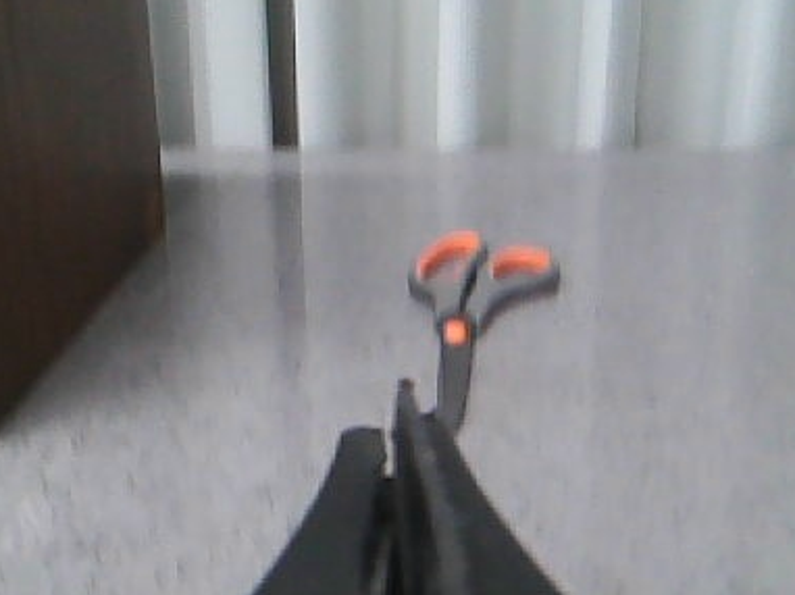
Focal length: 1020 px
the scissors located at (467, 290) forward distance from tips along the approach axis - 38.1 centimeters
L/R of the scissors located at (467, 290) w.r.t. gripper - Right
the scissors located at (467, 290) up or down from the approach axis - Down
